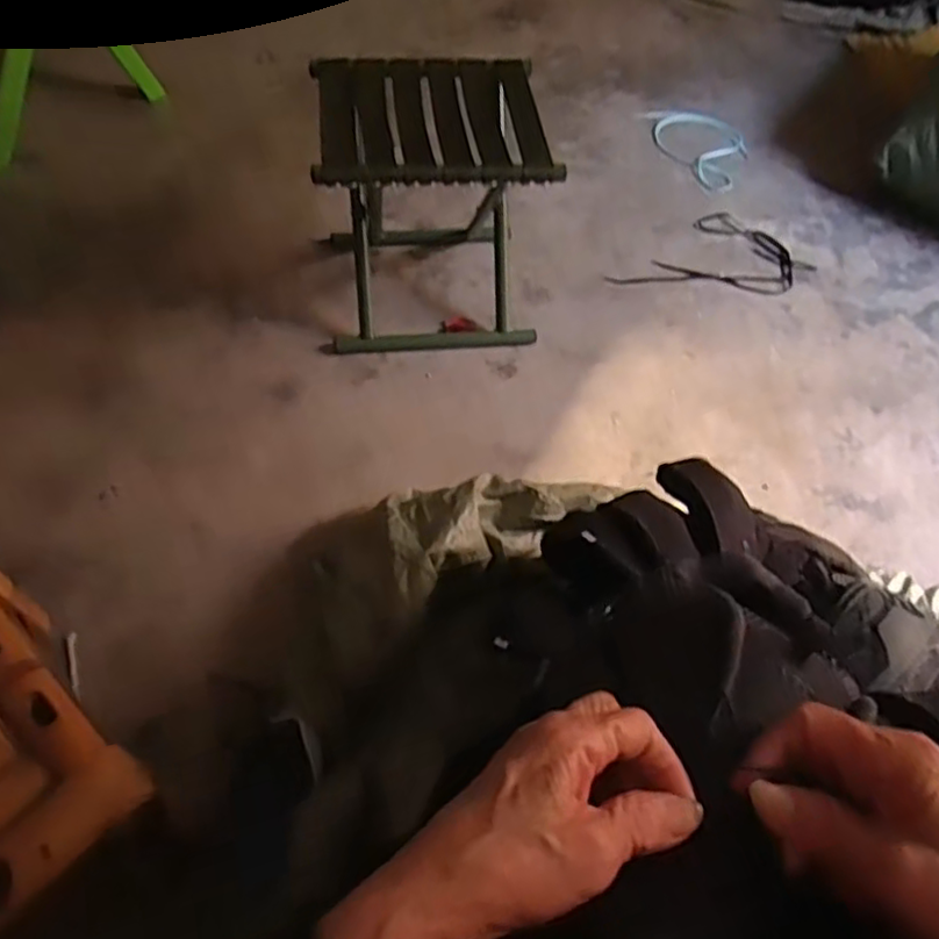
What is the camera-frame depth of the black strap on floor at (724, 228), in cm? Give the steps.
Edges: (606, 276), (791, 288)
Physical size across the view ≈ 31.8 cm
Size in pixels = √((791 - 606)² + (288 - 276)²) = 185 px
Focal length ≈ 730 px
Depth = focal length · physical size / size in pixels = 730 · 31.8 / 185 = 125.5 cm
